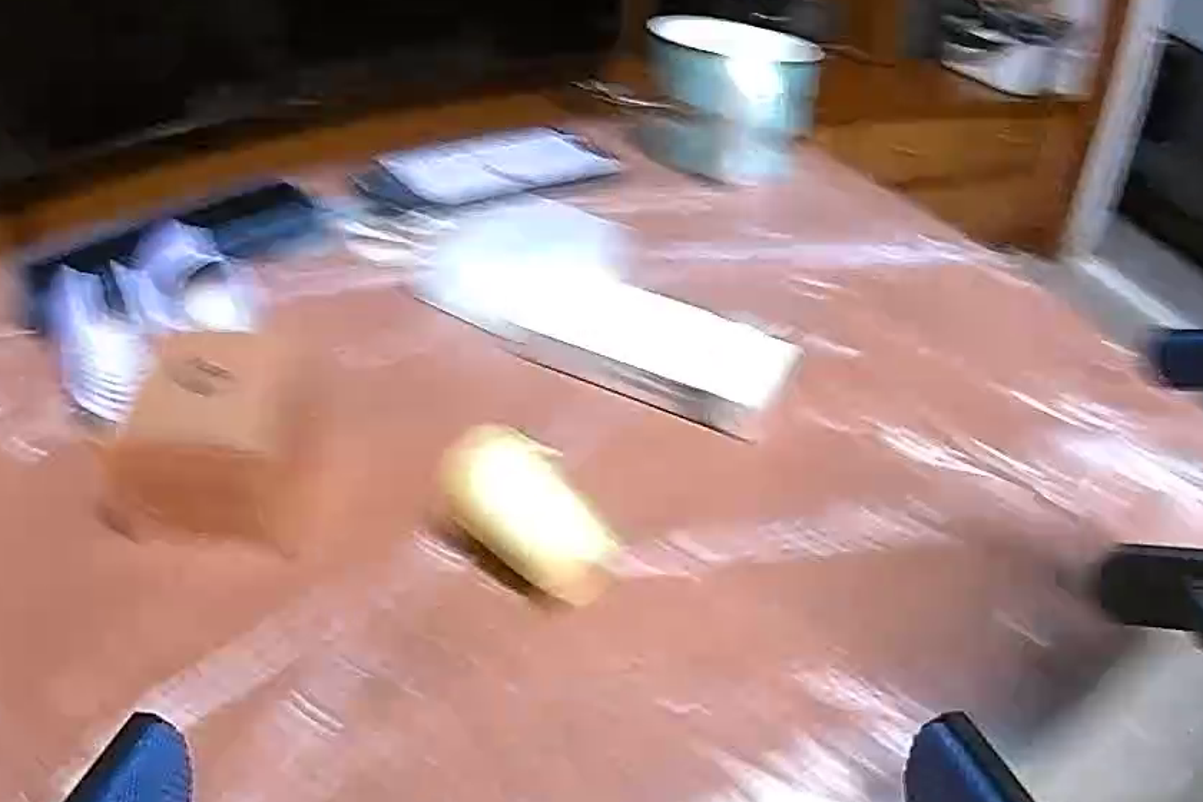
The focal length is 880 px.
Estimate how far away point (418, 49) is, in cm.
129.2
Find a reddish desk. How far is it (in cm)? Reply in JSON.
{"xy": [410, 702], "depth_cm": 23.4}
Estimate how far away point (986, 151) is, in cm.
191.2
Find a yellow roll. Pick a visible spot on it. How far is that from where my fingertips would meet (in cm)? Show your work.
Where the fingertips would meet: pixel (541, 720), depth ≈ 13.1 cm
Yellow roll: pixel (532, 519), depth ≈ 25.3 cm
Forward = object depth - fingertip depth = 25.3 - 13.1 = 12.2 cm
Right of the fingertips ≈ -0.3 cm
Down from the fingertips ≈ -2.7 cm
Straight-line distance = √(forward² + right² + down²) = √(12.2² + (-0.3)² + (-2.7)²) = 12.5 cm
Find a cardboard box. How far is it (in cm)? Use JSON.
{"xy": [209, 451], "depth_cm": 24.4}
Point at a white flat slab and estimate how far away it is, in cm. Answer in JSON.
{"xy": [646, 344], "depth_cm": 33.3}
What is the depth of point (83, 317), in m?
0.308
